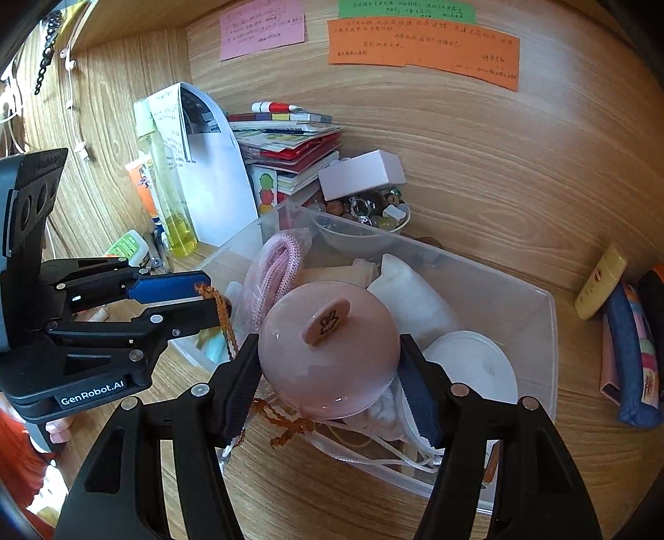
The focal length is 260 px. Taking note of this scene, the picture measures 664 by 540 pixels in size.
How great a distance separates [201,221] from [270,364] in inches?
11.00

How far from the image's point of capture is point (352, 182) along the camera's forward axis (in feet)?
0.776

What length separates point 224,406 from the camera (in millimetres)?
67

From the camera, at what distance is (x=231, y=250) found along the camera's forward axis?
196 mm

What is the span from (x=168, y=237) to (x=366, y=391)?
0.319 metres

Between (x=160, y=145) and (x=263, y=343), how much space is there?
10.64 inches

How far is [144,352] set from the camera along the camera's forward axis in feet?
0.289

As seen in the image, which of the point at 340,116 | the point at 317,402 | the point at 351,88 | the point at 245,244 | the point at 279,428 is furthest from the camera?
the point at 340,116

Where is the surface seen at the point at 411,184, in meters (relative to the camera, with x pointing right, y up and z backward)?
(0.098, 0.108, -0.280)

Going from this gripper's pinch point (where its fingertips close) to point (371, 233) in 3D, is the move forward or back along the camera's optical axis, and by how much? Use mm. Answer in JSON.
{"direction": "forward", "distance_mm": 78}

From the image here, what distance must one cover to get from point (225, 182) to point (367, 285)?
181 mm

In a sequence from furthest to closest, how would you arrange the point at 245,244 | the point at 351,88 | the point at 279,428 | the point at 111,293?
the point at 351,88 → the point at 245,244 → the point at 279,428 → the point at 111,293

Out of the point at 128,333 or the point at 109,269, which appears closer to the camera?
the point at 128,333

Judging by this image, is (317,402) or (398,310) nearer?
(317,402)

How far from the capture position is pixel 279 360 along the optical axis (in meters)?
0.091

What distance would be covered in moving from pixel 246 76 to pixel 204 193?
7.38 inches

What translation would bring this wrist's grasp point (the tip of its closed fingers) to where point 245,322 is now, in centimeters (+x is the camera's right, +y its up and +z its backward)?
(-5.5, 0.6, -2.9)

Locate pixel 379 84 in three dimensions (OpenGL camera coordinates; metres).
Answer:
(0.056, 0.208, -0.218)

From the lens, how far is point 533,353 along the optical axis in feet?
0.448

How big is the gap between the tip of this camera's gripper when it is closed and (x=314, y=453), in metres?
0.089

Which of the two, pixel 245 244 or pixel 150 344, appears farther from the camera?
pixel 245 244

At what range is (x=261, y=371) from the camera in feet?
0.337

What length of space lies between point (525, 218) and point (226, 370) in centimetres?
31.8

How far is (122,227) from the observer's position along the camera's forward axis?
297mm

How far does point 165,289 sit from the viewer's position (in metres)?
0.142

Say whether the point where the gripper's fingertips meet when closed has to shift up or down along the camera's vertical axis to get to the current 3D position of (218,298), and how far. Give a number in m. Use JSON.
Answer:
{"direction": "up", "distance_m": 0.023}

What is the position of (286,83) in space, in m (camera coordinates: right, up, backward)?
(-0.054, 0.246, -0.258)
